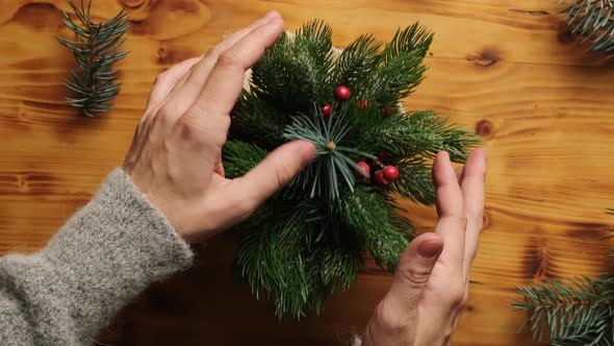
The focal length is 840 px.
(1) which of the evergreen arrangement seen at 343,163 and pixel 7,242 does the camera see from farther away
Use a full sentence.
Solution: Of the evergreen arrangement seen at 343,163 and pixel 7,242, the one with the larger depth is pixel 7,242.
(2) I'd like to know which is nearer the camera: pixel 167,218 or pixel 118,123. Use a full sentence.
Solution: Comparing pixel 167,218 and pixel 118,123, the smaller distance from the camera belongs to pixel 167,218.
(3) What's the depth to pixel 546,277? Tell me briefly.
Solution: From the lens, pixel 546,277 is about 81.2 cm away.
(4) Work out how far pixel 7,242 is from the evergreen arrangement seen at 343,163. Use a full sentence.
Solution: The direct distance between pixel 7,242 and the evergreen arrangement seen at 343,163 works out to 34.7 cm.
